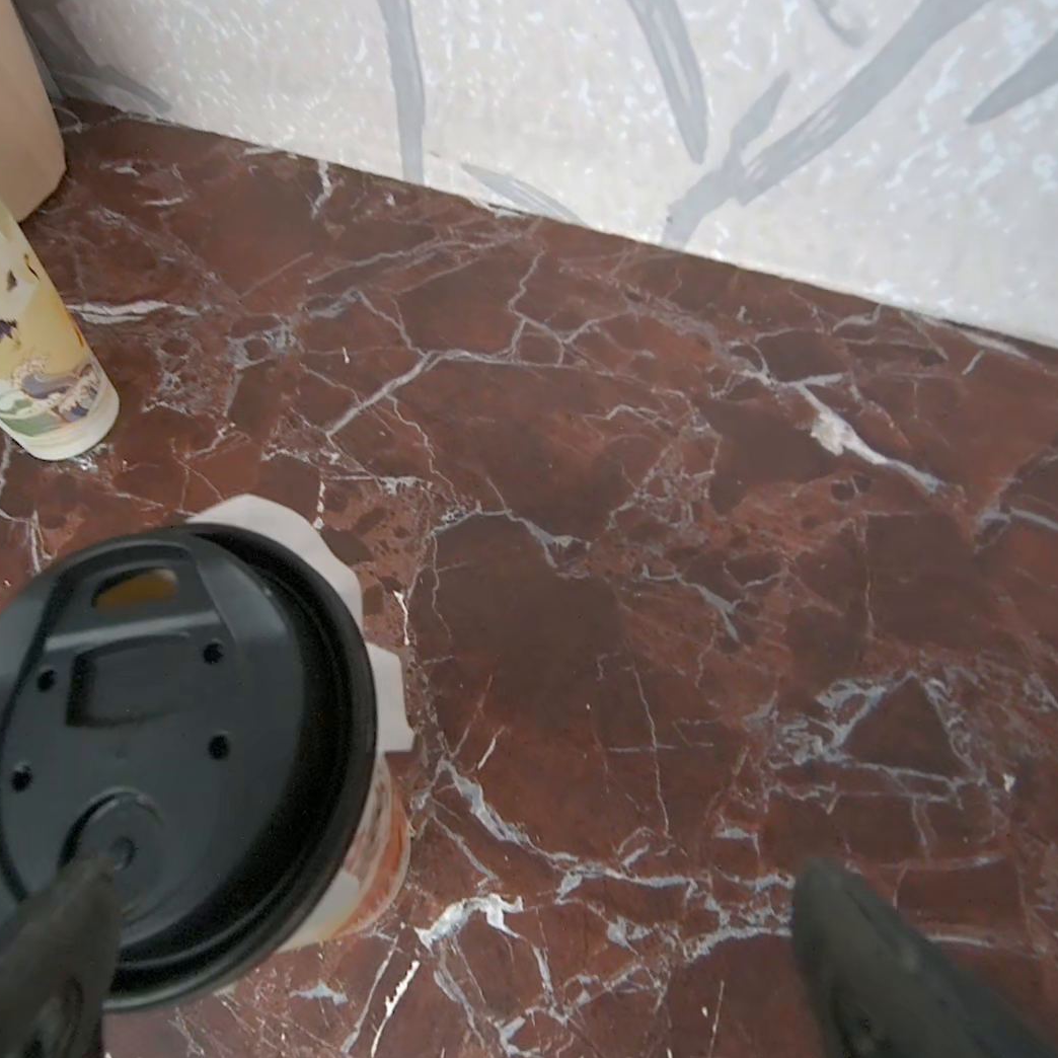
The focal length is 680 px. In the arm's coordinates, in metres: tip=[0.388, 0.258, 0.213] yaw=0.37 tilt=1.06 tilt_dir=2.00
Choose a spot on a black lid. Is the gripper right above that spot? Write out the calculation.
Black lid: at (163, 718)
Where the gripper would land: (504, 958)
Error right in the picture ~ -0.057 m
Error up in the picture ~ 0.029 m
Picture right, in the arm's axes = (cos(yaw), sin(yaw)) = (cos(0.37), sin(0.37)) = (0.932, 0.362)
Picture up, in the arm's axes = (-sin(yaw), cos(yaw)) = (-0.362, 0.932)
Move = error right * picture right + error up * picture up = -0.057 * (0.932, 0.362) + 0.029 * (-0.362, 0.932) = (-0.064, 0.006) m
Goal = tip + move = (0.388, 0.258) + (-0.064, 0.006) = (0.324, 0.264) m
Distance to move = sqrt((-0.064)**2 + 0.006**2) = 0.064 m
Lined up (within 0.02 m)? 0.064 >= 0.02, so no
